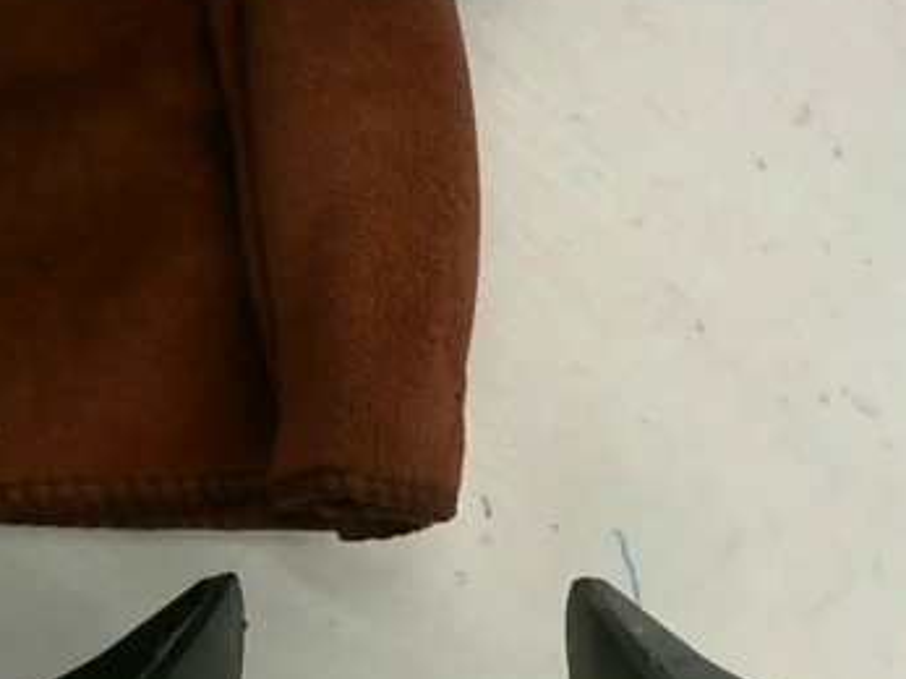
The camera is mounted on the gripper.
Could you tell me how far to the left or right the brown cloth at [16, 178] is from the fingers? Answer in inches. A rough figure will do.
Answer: left by 3
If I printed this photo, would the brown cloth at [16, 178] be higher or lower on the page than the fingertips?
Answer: higher
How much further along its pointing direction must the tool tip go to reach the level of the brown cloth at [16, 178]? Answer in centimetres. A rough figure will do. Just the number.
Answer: 8
